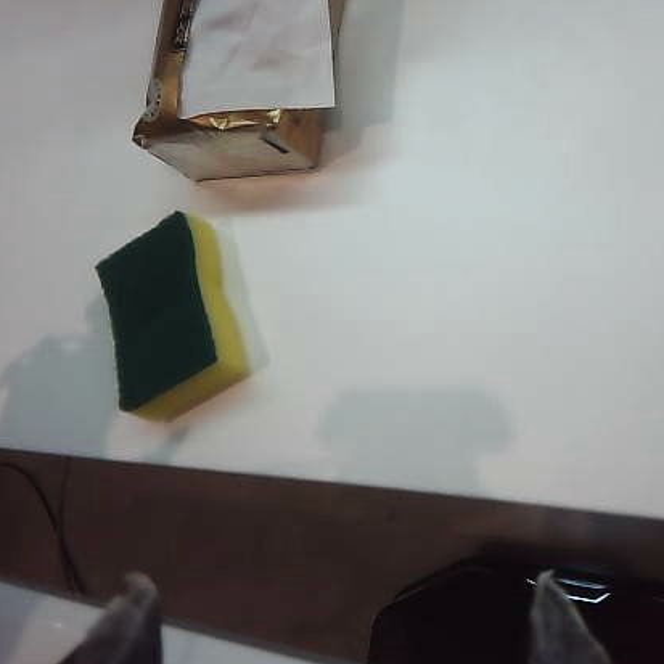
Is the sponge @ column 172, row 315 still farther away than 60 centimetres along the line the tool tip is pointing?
No.

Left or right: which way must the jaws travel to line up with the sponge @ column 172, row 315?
Left.

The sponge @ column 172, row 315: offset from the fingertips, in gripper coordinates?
Left by 13.4 centimetres, down by 13.8 centimetres and forward by 28.1 centimetres.

